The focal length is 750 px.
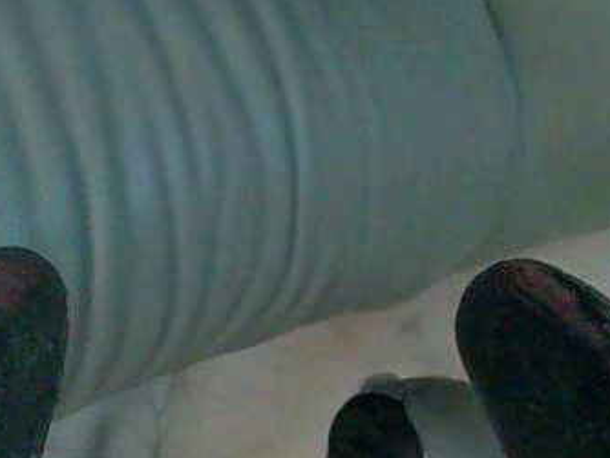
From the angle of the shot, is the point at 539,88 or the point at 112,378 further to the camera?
the point at 539,88

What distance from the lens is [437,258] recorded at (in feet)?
1.27

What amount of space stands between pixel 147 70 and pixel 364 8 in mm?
109

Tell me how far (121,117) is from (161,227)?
0.127 feet

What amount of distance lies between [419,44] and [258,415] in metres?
0.50

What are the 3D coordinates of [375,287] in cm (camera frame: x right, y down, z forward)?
(3.4, 2.9, 36.3)

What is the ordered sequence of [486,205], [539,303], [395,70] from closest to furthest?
[539,303] → [395,70] → [486,205]

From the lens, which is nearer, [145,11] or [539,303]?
[539,303]

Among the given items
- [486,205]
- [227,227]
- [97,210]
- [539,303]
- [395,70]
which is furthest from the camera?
[486,205]

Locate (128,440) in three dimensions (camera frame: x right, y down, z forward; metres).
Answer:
(-0.162, 0.198, 0.673)

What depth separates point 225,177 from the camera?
26.3 cm

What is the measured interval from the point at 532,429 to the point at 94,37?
0.20 m

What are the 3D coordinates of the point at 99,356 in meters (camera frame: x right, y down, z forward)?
(-0.073, 0.046, 0.257)

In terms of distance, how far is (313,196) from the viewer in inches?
11.53

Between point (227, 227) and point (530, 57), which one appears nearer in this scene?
point (227, 227)

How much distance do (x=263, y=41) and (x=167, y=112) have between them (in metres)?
0.05

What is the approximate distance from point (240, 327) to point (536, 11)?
23.0 centimetres

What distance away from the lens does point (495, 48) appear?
14.44 inches

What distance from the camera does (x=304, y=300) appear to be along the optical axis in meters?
0.33

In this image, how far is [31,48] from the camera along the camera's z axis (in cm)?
22.6

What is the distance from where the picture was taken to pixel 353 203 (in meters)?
0.31

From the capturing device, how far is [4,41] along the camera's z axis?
22.2cm

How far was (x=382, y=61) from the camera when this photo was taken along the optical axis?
31.3 centimetres
